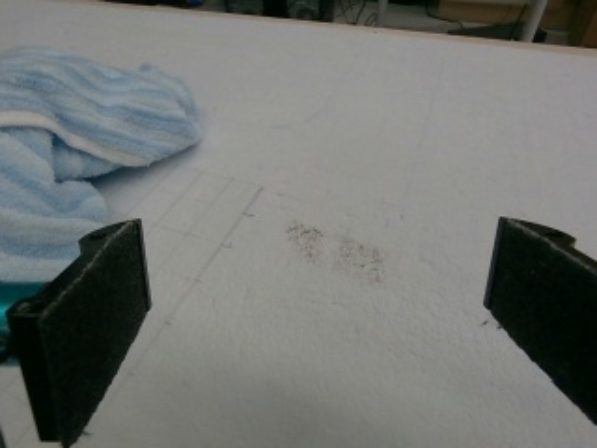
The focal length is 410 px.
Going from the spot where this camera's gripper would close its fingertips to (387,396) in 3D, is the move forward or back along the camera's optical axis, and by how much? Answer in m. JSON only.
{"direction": "forward", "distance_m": 0.029}

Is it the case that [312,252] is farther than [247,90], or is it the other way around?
[247,90]

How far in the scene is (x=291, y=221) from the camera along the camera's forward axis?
20.7 cm

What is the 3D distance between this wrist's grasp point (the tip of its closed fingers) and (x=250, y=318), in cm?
6.4

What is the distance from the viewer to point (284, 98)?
0.304 m

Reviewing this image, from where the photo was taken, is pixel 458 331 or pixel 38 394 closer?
pixel 38 394

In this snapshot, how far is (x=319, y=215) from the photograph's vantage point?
210mm

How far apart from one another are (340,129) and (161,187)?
0.122 metres

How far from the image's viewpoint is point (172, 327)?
0.161 metres

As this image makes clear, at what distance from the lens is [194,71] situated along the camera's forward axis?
333 mm

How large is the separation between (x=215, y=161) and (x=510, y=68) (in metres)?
0.250

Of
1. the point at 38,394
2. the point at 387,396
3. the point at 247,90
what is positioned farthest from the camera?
the point at 247,90

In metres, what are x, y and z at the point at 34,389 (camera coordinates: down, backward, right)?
(0.025, -0.059, -0.040)

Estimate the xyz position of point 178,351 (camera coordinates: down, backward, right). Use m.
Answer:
(0.049, -0.154, -0.047)

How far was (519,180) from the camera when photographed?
22.8 centimetres

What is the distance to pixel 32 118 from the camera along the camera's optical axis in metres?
0.179

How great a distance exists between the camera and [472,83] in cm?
31.7

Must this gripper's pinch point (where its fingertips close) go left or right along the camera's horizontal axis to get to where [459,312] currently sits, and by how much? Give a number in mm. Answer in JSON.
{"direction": "right", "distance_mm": 62}

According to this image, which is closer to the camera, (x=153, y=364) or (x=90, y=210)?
(x=153, y=364)

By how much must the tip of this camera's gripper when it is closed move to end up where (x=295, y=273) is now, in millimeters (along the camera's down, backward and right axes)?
(14, -69, -3)

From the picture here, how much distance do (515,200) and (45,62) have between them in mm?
252

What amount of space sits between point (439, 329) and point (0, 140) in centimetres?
20.0

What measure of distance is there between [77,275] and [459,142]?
9.51 inches

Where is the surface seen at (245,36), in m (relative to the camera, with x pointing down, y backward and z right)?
(-0.182, -0.390, -0.052)

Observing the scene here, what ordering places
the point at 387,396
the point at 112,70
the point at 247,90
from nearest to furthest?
1. the point at 387,396
2. the point at 112,70
3. the point at 247,90

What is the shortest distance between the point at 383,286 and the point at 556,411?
7.1 centimetres

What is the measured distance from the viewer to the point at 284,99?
0.301 metres
